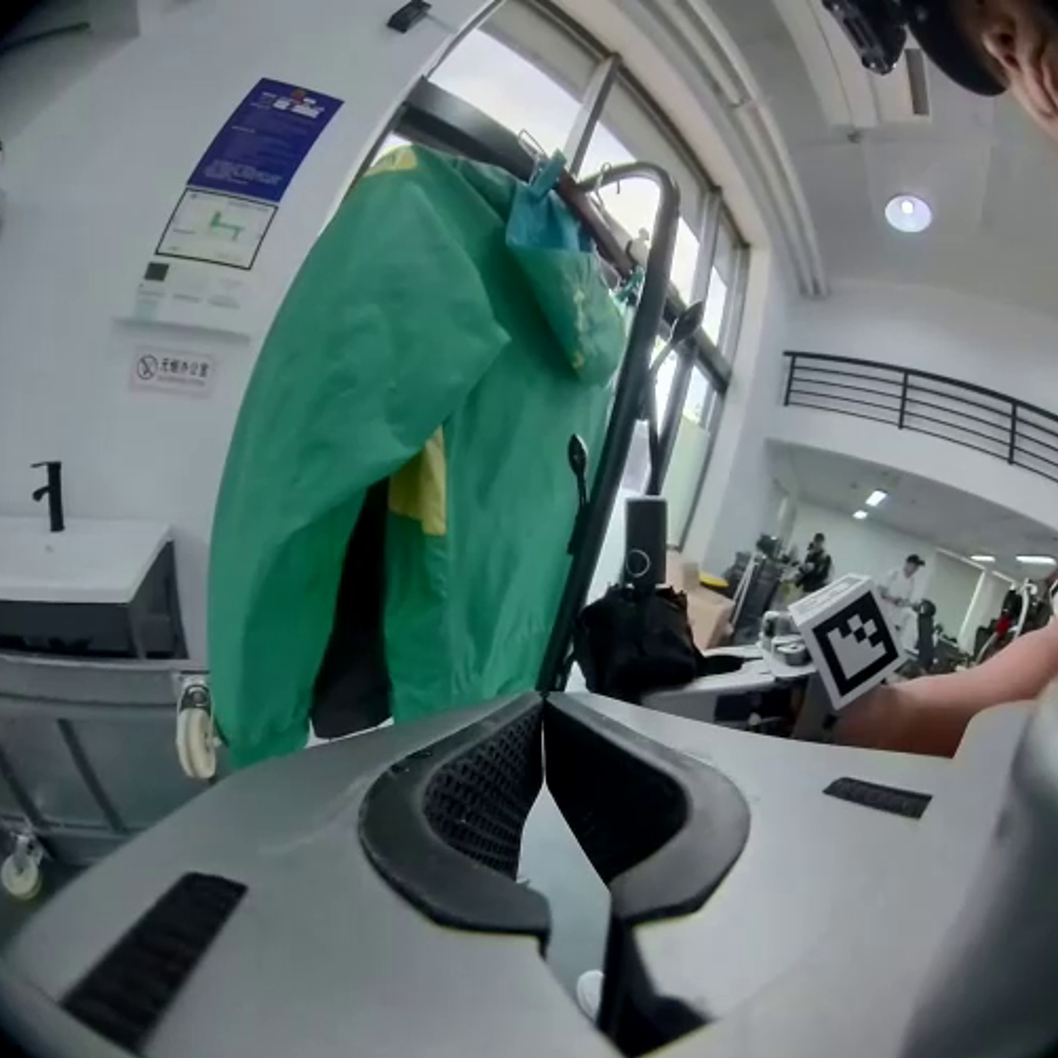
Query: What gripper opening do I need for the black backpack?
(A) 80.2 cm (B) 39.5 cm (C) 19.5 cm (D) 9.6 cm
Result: (D)
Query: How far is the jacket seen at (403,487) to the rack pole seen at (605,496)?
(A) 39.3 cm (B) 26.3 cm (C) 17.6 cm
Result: (C)
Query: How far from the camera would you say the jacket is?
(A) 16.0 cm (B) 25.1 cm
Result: (B)
